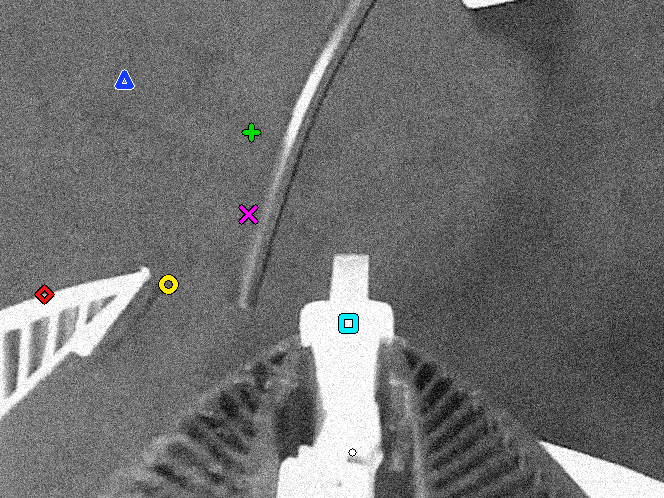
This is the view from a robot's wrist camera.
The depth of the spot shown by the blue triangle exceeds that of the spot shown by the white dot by 12.1 centimetres.
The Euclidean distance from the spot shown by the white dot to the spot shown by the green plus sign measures 13.1 centimetres.
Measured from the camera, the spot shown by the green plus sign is 23.0 centimetres away.
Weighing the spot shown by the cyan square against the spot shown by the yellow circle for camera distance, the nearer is the spot shown by the cyan square.
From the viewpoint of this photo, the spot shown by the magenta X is 22.7 centimetres away.
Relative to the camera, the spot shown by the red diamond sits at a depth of 23.8 centimetres.
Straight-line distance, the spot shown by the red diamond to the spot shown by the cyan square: 14.1 centimetres.
